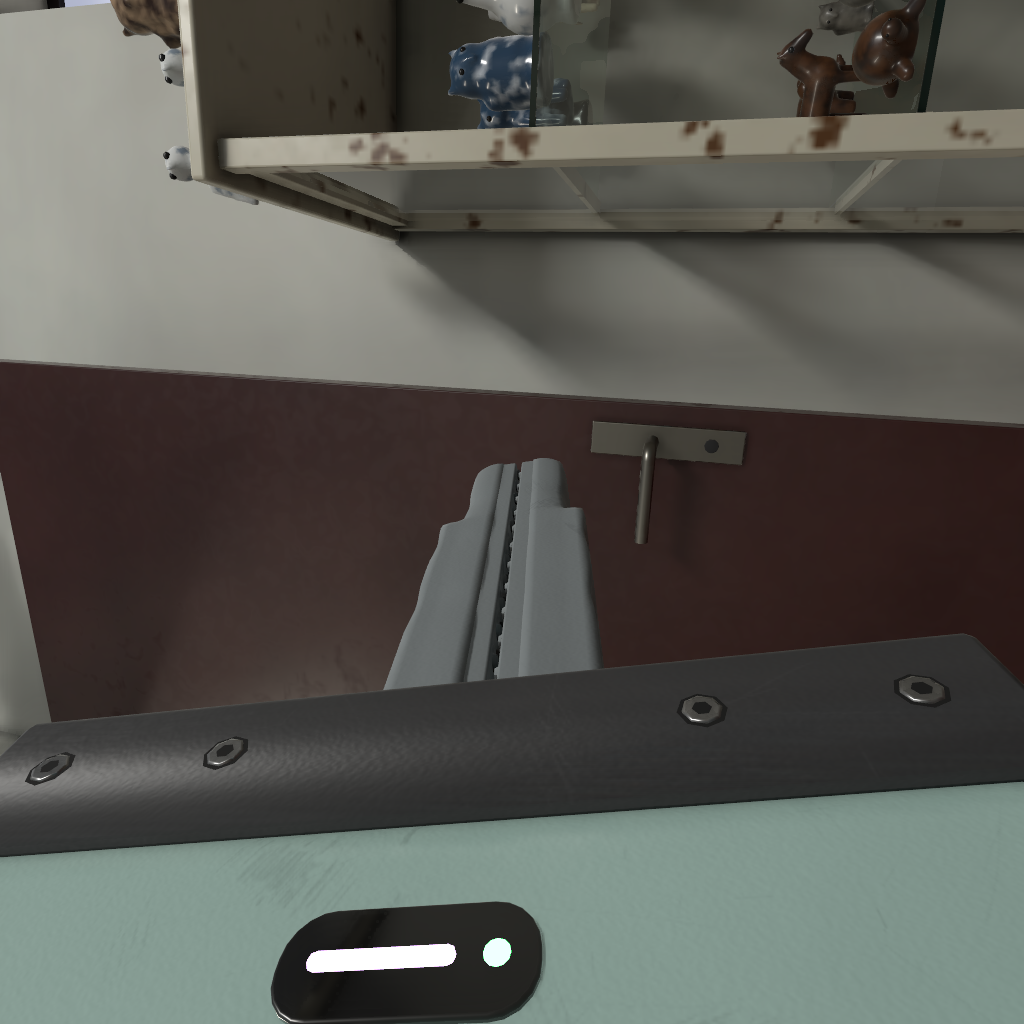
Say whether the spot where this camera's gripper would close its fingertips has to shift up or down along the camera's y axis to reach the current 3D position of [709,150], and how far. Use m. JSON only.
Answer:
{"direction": "up", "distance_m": 0.260}

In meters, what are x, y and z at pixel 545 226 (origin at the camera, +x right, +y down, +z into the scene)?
(0.043, -0.370, 0.863)

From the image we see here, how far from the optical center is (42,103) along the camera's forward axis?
3.437 ft

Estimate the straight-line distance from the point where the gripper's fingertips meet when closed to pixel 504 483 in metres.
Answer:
0.020

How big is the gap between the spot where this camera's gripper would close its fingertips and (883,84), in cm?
54.8

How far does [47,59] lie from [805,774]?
141.6 centimetres

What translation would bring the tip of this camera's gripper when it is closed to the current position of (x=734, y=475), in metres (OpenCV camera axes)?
(0.246, -0.038, 0.564)

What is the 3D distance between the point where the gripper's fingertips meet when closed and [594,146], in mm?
424

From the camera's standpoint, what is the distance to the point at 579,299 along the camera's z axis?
2.970 feet

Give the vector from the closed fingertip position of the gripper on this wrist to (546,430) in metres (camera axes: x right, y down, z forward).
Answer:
(0.037, -0.094, 0.608)

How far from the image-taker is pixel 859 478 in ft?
2.350

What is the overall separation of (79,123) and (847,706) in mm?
1356

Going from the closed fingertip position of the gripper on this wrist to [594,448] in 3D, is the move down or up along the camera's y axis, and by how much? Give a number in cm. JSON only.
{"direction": "up", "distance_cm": 7.1}

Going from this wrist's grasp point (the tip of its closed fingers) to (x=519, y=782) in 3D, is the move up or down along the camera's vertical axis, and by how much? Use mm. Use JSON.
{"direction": "down", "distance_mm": 28}

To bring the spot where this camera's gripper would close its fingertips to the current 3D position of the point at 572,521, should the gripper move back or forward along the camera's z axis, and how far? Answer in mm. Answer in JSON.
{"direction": "back", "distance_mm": 47}

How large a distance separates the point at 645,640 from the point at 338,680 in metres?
0.457

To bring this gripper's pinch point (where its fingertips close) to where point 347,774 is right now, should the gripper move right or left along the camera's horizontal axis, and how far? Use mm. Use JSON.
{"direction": "left", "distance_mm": 20}

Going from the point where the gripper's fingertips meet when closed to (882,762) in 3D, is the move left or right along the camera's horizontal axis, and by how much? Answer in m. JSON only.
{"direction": "right", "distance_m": 0.028}

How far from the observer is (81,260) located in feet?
3.606

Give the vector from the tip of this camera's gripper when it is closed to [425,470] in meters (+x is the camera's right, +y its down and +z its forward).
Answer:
(-0.114, -0.050, 0.665)
